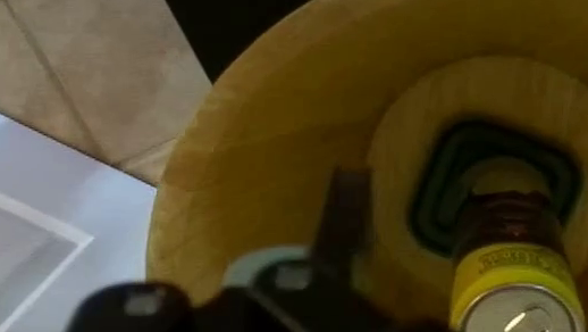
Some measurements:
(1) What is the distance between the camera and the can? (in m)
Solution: I'd estimate 0.334m.
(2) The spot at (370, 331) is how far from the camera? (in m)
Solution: I'd say 0.099m.
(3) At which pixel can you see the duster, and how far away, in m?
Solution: I don't see any duster in this image.
